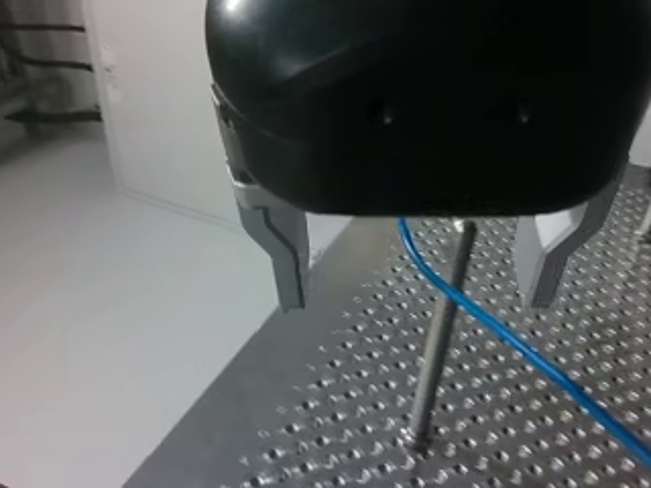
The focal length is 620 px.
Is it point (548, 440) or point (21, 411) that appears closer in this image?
point (548, 440)

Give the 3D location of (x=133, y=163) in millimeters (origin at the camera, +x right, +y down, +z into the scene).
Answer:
(-520, -217, 1733)

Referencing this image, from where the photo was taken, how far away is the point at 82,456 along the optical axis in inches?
44.30

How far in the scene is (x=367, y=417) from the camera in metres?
0.380

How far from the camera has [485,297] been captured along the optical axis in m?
0.483

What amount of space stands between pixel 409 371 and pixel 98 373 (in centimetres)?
102.4

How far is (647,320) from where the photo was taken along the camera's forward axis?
47.4 cm

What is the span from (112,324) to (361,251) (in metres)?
1.016

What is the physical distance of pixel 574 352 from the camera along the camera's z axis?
1.436 ft

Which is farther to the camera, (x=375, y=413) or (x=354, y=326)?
(x=354, y=326)

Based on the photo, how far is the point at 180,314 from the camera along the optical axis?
1.432m

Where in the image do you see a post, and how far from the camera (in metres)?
[438,356], 0.323 metres

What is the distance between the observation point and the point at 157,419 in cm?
119.2

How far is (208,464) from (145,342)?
106.0cm

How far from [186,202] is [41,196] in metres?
0.408

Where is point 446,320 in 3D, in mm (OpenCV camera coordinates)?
(61, 39, 308)

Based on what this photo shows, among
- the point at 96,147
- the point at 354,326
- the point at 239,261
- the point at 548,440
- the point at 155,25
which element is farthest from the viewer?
the point at 96,147

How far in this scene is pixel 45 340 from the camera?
1.351m
